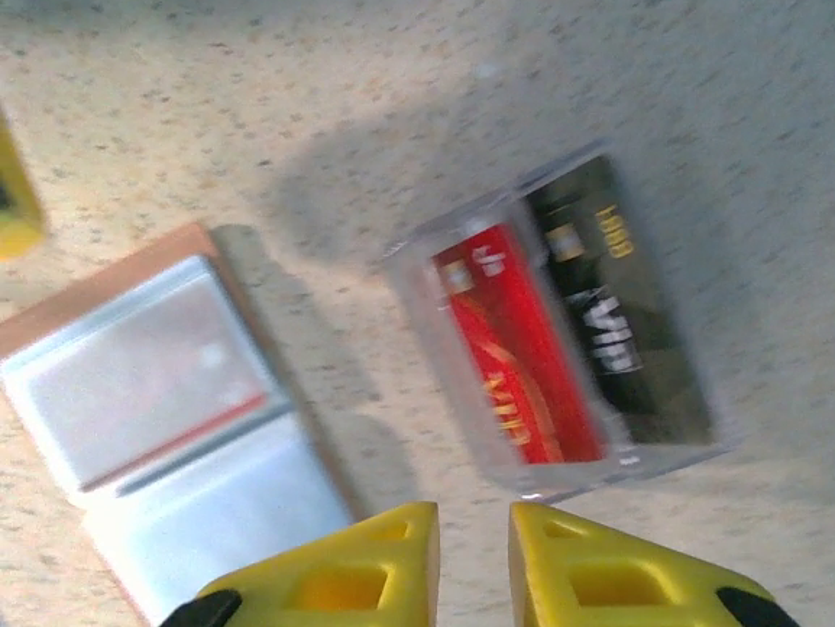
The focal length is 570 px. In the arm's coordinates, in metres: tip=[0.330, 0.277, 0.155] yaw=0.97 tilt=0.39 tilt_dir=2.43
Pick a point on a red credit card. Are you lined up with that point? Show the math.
Red credit card: at (499, 313)
Where the gripper would land: (456, 381)
Gap right in the picture ≈ 0.015 m
Gap up in the picture ≈ 0.030 m
Picture right, in the arm's axes = (cos(yaw), sin(yaw)) = (cos(0.97), sin(0.97)) = (0.565, 0.825)
Picture up, in the arm's axes = (-sin(yaw), cos(yaw)) = (-0.825, 0.565)
Move = gap right × picture right + gap up × picture up = 0.015 × (0.565, 0.825) + 0.030 × (-0.825, 0.565) = (-0.016, 0.029) m
New position = tip + move = (0.330, 0.277) + (-0.016, 0.029) = (0.314, 0.306) m
Length of the move = √((-0.016)² + 0.029²) = 0.033 m
Lined up (within 0.02 m)? 0.033 ≥ 0.02, so no
